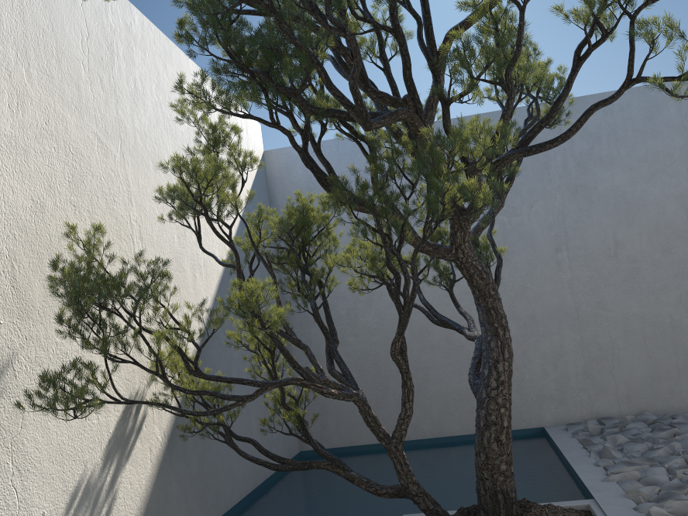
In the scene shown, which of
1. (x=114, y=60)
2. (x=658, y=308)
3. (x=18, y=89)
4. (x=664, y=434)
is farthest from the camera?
(x=658, y=308)

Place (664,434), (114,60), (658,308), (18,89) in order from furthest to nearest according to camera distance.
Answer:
(658,308) → (664,434) → (114,60) → (18,89)

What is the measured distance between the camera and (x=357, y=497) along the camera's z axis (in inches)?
169

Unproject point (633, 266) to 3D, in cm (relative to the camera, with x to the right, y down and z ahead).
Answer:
(243, 7, 572)

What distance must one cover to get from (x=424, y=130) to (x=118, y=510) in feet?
6.87

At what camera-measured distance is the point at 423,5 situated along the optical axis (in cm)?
283

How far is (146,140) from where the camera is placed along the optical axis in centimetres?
389

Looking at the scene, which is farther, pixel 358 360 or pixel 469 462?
pixel 358 360

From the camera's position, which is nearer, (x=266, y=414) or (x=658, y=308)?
(x=266, y=414)

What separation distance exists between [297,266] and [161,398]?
994mm

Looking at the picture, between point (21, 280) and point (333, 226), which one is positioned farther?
point (333, 226)

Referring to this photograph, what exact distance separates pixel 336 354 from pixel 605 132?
3708 mm

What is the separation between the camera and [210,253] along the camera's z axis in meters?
3.34

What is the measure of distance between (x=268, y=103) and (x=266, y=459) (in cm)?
331

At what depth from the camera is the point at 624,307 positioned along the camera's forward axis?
571cm

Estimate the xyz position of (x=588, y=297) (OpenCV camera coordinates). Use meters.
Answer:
(2.07, 0.34, 5.76)

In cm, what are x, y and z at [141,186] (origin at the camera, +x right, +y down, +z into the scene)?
(-109, -38, 373)

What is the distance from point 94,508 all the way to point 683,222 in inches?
197

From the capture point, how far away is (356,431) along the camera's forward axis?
6.01 metres

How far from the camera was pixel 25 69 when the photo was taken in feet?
9.35

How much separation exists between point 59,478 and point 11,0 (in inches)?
74.8

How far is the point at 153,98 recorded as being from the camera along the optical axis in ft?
13.3

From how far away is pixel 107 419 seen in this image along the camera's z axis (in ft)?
9.86
